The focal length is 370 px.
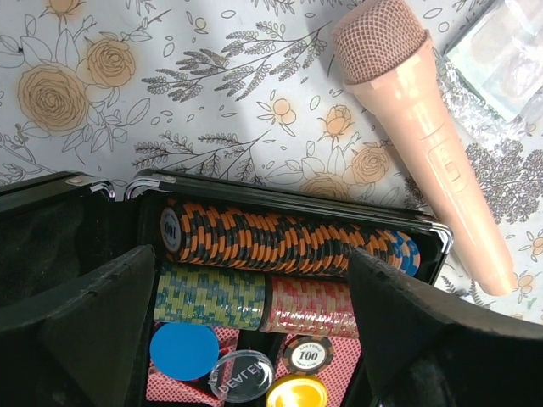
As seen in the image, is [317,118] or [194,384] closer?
[317,118]

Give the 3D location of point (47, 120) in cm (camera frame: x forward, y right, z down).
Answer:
(21.2, -13.4, -5.0)

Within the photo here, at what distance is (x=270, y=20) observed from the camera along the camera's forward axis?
21.1cm

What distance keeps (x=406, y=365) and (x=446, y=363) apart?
0.019m

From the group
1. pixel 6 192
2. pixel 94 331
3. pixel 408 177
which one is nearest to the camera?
pixel 94 331

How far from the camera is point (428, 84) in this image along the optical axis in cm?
19.7

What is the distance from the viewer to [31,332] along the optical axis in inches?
2.46

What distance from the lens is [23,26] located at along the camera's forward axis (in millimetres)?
193

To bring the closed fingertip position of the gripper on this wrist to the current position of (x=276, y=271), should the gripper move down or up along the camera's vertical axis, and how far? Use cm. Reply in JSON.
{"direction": "down", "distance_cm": 2.4}

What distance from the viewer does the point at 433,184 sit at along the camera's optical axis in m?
0.232

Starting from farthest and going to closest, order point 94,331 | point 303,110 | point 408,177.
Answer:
1. point 408,177
2. point 303,110
3. point 94,331

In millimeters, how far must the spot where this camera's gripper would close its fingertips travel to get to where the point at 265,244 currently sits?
70

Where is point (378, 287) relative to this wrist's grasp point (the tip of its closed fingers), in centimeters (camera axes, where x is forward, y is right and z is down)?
(-4.3, 4.0, 0.4)

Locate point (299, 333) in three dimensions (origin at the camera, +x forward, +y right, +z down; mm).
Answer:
(244, 19, 87)

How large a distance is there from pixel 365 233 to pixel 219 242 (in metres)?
0.094

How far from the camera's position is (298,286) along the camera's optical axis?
0.792 feet

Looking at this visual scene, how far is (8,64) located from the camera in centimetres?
19.8

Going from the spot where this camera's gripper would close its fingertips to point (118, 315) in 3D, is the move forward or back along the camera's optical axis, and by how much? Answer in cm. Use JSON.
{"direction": "back", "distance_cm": 4.7}

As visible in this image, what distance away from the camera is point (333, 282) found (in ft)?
0.830

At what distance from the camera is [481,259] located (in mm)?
264

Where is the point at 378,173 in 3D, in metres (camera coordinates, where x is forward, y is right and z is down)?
(0.258, 0.074, -0.021)

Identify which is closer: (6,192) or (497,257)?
(6,192)

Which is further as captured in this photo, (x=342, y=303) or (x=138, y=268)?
(x=342, y=303)

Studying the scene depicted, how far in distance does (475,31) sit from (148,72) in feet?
0.652

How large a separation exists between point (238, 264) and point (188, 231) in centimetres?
3.8

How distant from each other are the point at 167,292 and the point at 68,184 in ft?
0.283

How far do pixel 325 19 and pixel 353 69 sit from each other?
4.4 centimetres
